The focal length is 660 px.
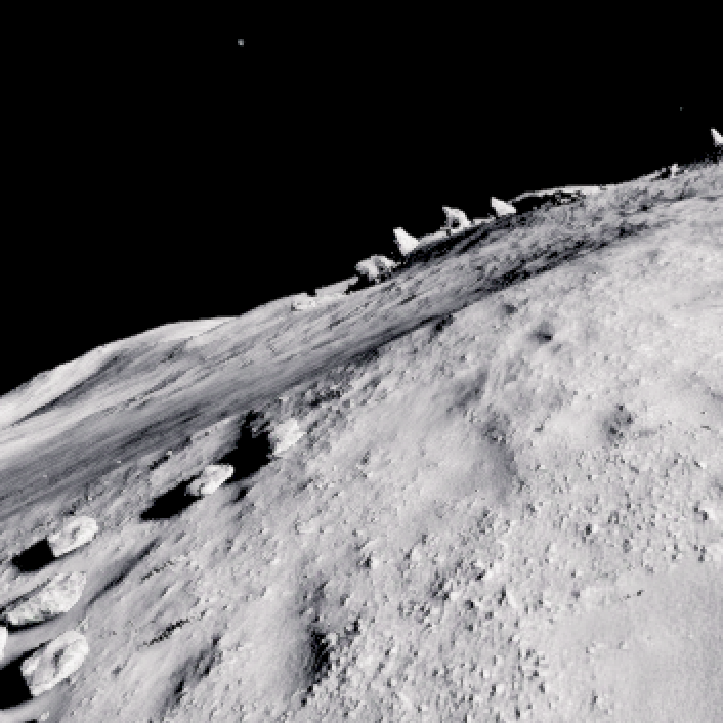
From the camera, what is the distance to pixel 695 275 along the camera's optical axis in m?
9.13

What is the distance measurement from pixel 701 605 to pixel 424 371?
505 centimetres

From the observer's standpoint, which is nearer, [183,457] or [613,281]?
[183,457]

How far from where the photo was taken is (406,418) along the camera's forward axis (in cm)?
770

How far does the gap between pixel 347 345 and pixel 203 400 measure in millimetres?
3525

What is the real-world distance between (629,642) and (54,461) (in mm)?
13953

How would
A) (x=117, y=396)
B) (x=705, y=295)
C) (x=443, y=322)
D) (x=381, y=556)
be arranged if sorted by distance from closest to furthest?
1. (x=381, y=556)
2. (x=705, y=295)
3. (x=443, y=322)
4. (x=117, y=396)

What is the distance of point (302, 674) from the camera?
4907 millimetres

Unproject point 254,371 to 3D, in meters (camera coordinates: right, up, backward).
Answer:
(-2.81, -0.22, -18.94)

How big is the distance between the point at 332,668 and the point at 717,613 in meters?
2.62

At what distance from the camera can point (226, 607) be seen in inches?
234

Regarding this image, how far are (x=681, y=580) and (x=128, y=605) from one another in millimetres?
4876

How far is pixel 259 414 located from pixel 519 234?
2682 cm

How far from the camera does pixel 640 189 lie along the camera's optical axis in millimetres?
33454

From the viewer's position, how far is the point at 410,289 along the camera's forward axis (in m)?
26.0

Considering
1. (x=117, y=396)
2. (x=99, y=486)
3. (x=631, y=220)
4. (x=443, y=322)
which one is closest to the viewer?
(x=99, y=486)

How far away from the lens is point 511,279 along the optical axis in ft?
51.9

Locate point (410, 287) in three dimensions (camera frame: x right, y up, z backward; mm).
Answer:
(2112, 3058, -26654)

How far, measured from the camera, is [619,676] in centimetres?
384

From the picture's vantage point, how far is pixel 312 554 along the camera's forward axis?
20.0 feet

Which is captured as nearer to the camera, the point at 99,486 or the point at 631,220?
the point at 99,486

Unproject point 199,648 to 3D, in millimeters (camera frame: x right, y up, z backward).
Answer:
(-1221, -2241, -5624)

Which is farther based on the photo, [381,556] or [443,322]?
[443,322]
